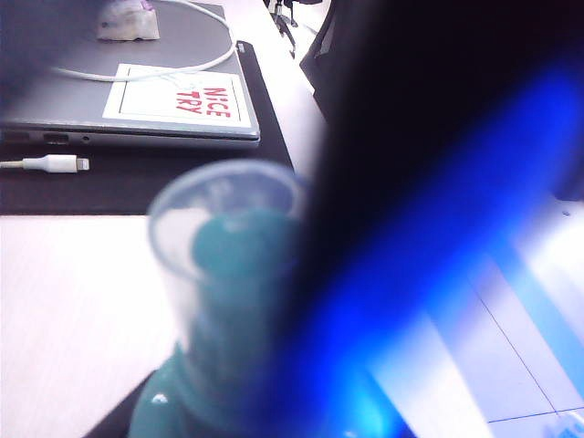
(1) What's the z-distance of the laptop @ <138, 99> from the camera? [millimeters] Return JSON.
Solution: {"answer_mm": 274}
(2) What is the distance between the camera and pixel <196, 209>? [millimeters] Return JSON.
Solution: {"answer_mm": 231}
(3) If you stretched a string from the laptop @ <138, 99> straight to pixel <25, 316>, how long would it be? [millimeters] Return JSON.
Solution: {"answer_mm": 160}
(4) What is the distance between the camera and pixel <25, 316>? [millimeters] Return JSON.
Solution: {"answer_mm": 165}
